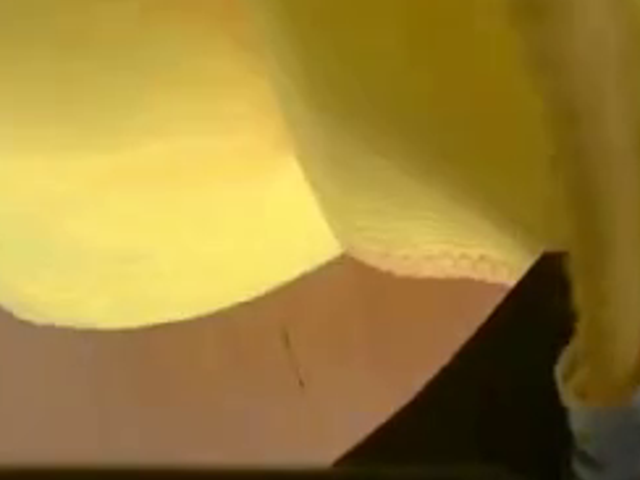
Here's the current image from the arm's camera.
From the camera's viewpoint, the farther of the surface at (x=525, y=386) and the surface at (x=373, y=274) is the surface at (x=373, y=274).
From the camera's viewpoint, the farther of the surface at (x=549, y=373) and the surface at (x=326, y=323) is the surface at (x=326, y=323).
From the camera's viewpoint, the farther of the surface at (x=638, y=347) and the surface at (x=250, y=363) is the surface at (x=250, y=363).
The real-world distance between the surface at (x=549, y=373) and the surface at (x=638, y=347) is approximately 9 mm.
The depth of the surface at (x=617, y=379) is 71 mm.
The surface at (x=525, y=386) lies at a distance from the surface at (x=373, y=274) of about 246 mm.
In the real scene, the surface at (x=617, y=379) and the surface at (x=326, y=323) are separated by 244 mm, point to point.
